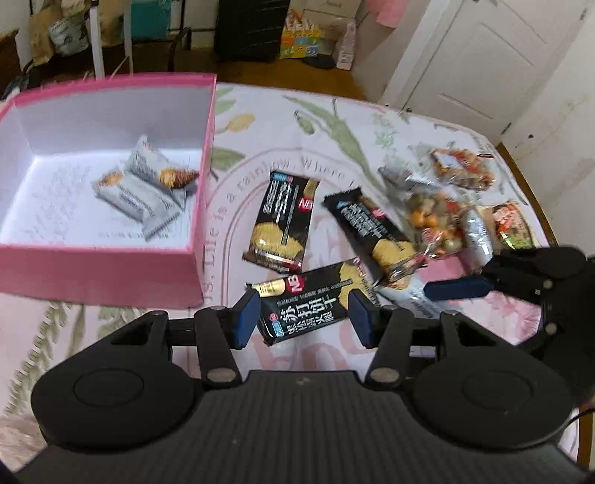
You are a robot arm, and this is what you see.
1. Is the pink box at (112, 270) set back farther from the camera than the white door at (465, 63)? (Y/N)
N.
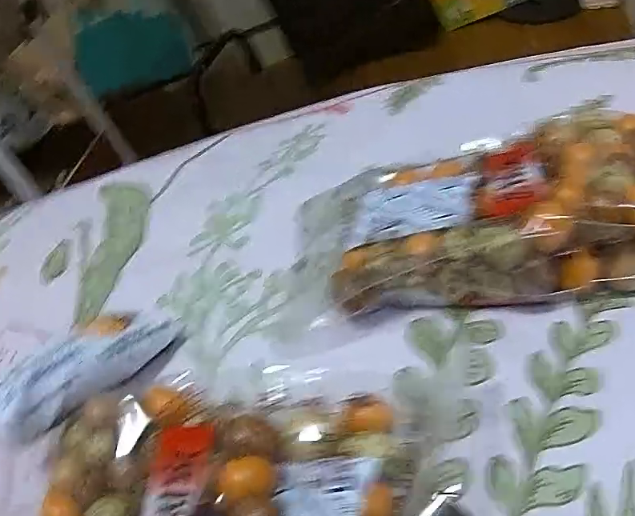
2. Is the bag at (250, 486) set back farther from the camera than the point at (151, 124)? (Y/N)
N.
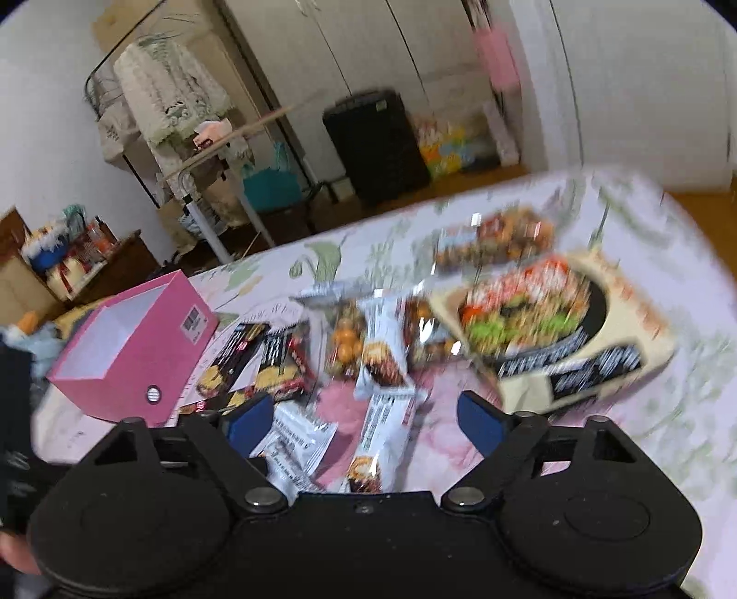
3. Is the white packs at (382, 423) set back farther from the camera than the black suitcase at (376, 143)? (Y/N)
N.
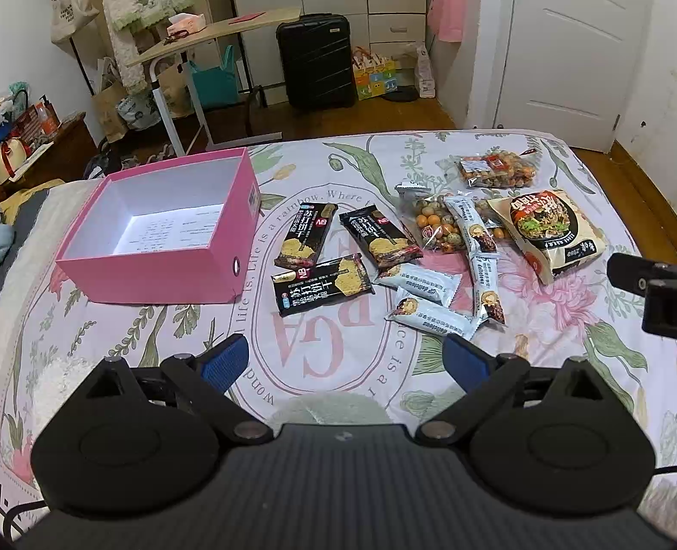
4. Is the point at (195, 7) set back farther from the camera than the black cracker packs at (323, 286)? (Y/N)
Y.
